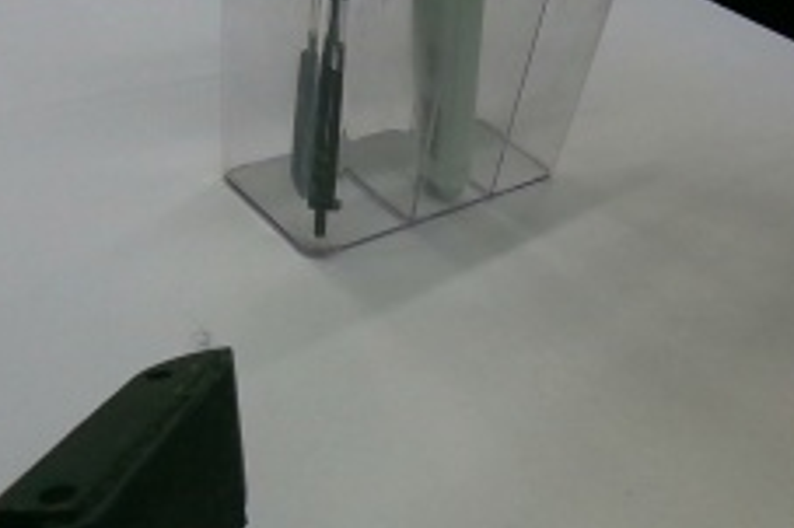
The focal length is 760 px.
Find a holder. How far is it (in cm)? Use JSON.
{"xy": [400, 71], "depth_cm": 22.1}
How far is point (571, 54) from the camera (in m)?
0.28
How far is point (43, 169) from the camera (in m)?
0.25
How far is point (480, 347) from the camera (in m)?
0.23
